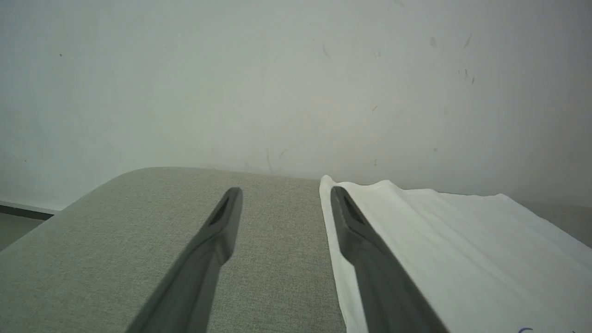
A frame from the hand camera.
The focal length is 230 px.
Query: how far apart the point at column 336, row 49 and the point at column 270, row 181
(Unit: inches) Number only.
Result: 11.2
Query: Measure the straight-line distance from the point at column 423, row 65 to the point at column 373, row 111. (Unit: inches) Number only.
Result: 4.9
Query: What is the depth value of the point at column 373, row 111 in inches? Number only.
Result: 19.1
Query: Who is nearer to the camera, the point at column 483, row 165 or the point at column 270, row 181?
Result: point at column 270, row 181
Query: The point at column 336, row 49: more than 8 inches from the lens or not?
Result: yes
Query: what is distance of the point at column 423, row 65 to the camera
(Unit: inches) Number only.
Result: 17.0
